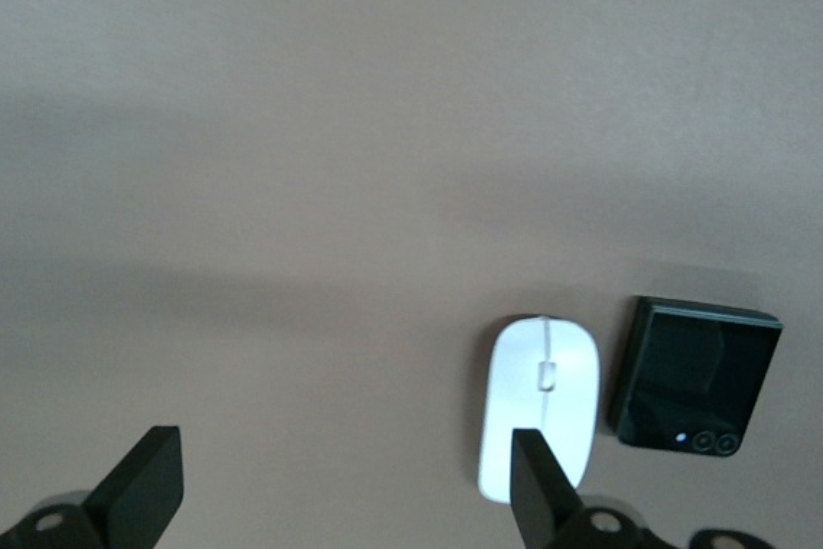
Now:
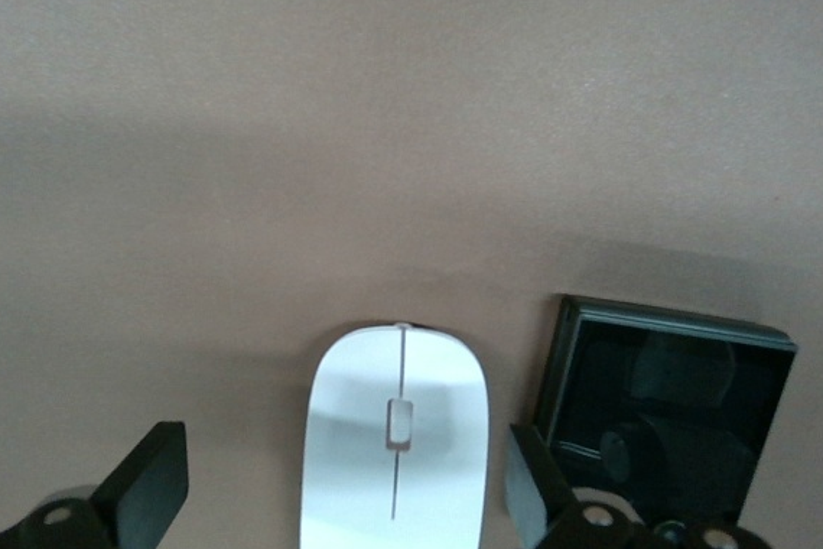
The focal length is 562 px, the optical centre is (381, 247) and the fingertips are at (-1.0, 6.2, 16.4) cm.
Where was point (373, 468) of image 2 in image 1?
[529, 402]
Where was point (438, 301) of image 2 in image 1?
[562, 301]
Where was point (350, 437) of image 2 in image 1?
[515, 383]
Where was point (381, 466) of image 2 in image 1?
[535, 400]
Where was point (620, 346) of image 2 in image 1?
[676, 327]
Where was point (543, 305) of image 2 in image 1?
[627, 303]
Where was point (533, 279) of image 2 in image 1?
[621, 287]
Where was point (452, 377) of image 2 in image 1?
[577, 348]
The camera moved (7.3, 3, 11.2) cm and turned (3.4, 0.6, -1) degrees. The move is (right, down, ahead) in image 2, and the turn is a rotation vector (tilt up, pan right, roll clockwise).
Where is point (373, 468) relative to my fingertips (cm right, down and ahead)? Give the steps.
Match in image 1: (529, 402)
Lens distortion: small
Corrected for the turn = (529, 402) rotated by (-3.4, -0.6, 1) degrees = (522, 441)
Disparity in x = 522 - 373 = 149 px
Pixels from centre = 522 - 381 = 141 px
Depth = (focal length · move right - pixels from centre · move ahead) / disparity = (562 · 7.3 - 141 · 11.2) / 149 = (4102.6 - 1579.2) / 149 = 2523.4 / 149 = 16.9 cm
Right of the camera = (x - centre x) · depth / focal length = (373 - 381) · 16.9 / 562 = -0.2 cm
Down from the camera = (y - centre y) · depth / focal length = (468 - 247) · 16.9 / 562 = 6.6 cm
From the fingertips = (right, down, depth) - fingertips = (-0.2, 6.6, 16.9) - (-1.0, 6.2, 16.4) = (0.8, 0.4, 0.5) cm
Between the fingers? yes
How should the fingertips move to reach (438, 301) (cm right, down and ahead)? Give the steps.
Match in image 1: (562, 301)
Lens distortion: small
Corrected for the turn = (562, 301) rotated by (-3.4, -0.6, 1) degrees = (556, 338)
Disparity in x = 556 - 438 = 118 px
Pixels from centre = 556 - 381 = 175 px
Depth = (focal length · move right - pixels from centre · move ahead) / disparity = (562 · 7.3 - 175 · 11.2) / 118 = (4102.6 - 1960) / 118 = 2142.6 / 118 = 18.2 cm
Right of the camera = (x - centre x) · depth / focal length = (438 - 381) · 18.2 / 562 = 1.8 cm
Down from the camera = (y - centre y) · depth / focal length = (301 - 247) · 18.2 / 562 = 1.7 cm
From the fingertips = (right, down, depth) - fingertips = (1.8, 1.7, 18.2) - (-1.0, 6.2, 16.4) = (2.8, -4.5, 1.8) cm
Between the fingers? no
